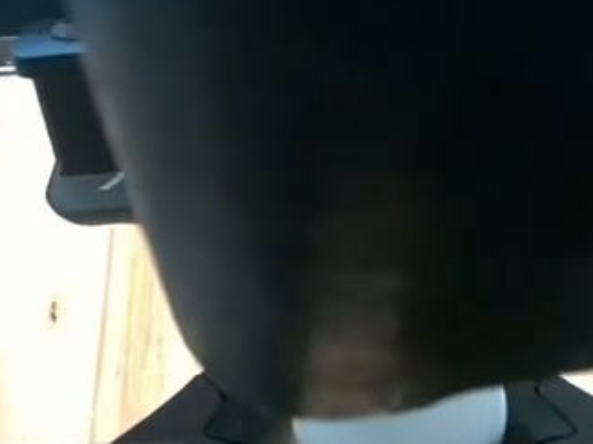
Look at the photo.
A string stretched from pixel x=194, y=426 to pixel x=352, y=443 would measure 1.7 cm.
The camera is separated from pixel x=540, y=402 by 6.7 cm.
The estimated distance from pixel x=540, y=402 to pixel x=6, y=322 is 26.9 cm.
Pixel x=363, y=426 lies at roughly 6.5 cm from the camera.
